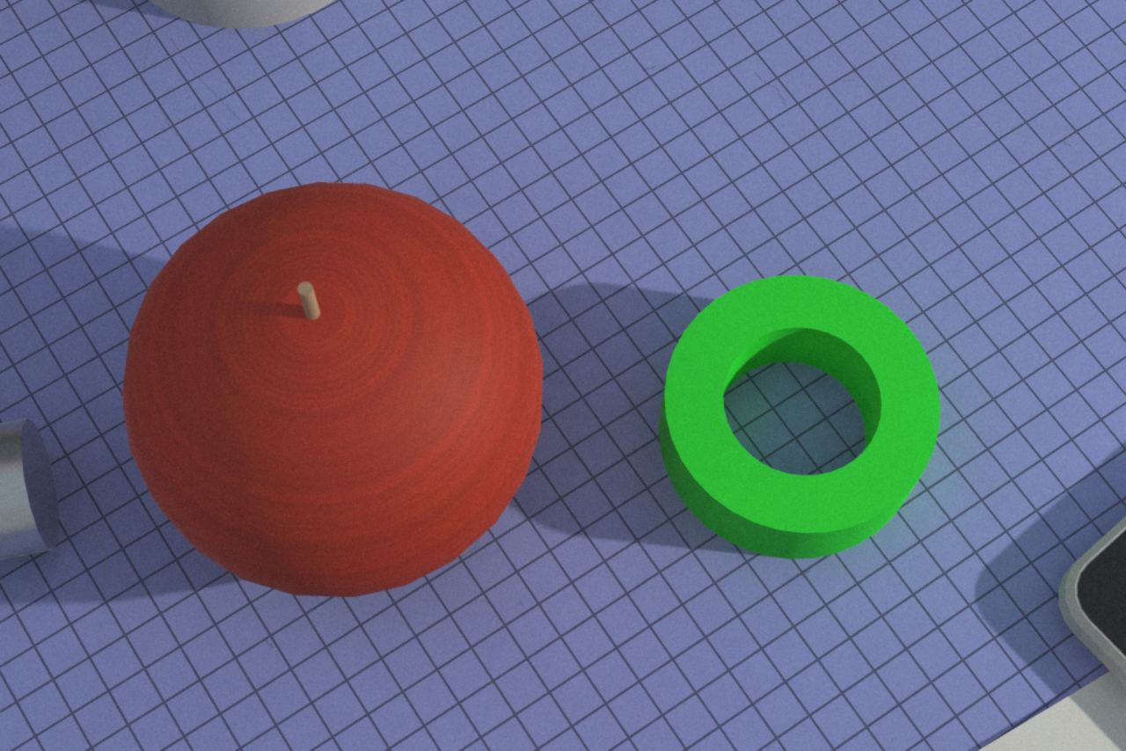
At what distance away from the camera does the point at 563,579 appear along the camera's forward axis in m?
0.357

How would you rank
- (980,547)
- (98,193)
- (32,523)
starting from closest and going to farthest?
(32,523)
(980,547)
(98,193)

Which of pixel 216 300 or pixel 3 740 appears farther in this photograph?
pixel 3 740

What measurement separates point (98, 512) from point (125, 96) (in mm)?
99

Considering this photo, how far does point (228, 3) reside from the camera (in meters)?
0.394

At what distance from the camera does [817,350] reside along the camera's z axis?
0.366m

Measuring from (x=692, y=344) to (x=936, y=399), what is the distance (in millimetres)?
50

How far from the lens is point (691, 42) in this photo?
40.4 cm

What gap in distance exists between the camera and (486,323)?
1.016 ft

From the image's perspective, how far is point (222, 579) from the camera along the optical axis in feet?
1.167

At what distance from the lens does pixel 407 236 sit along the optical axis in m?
0.310

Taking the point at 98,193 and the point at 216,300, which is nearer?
the point at 216,300

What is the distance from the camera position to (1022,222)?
1.272 ft

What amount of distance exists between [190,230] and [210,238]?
74 mm

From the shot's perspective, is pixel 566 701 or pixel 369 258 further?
pixel 566 701

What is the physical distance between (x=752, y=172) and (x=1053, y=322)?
0.074 metres

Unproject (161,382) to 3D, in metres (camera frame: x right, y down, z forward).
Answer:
(-0.070, 0.001, 0.304)

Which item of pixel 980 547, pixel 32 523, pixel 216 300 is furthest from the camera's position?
pixel 980 547

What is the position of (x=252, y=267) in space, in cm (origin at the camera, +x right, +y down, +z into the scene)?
(-5.4, -1.9, 30.3)

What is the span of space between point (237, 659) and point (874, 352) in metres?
0.143

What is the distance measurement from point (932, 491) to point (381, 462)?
128 millimetres

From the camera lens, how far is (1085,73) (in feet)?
1.319

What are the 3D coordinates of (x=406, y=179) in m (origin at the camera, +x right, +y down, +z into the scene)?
(-0.035, -0.044, 0.390)
